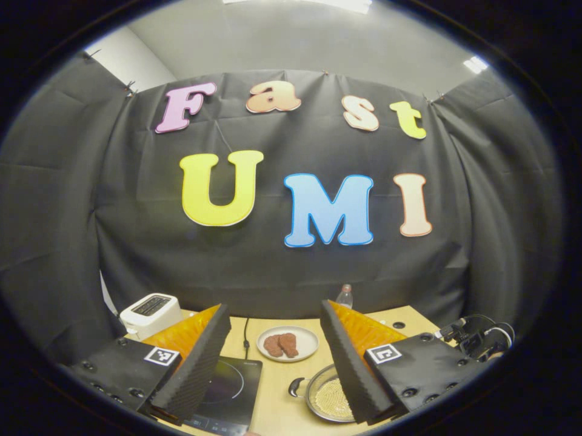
### Does the point at (200, 218) lie beyond 37 centimetres of the camera?
yes

### Find the distance between the point at (328, 289) and the point at (408, 261). Report lengths in centimetres.
About 40.5 centimetres.

### How far does the point at (200, 218) sit from the point at (369, 353), in centimetres?
It comes to 76.2 centimetres.

### How far is the point at (179, 178) located from the point at (250, 163), in centimetres?
It comes to 31.3 centimetres.

### Would the point at (408, 261) be more than 30 centimetres from the camera in this shot?
yes

### How much distance separates the camera from the point at (179, 178), in centimetres?
Maybe 70.1 centimetres.

### Camera-to-point at (369, 353) range, in centimetres?
Maybe 6.4 centimetres.

### How far off is the point at (250, 163) from whoever took this picture, in centimetres?
71.2 centimetres from the camera.

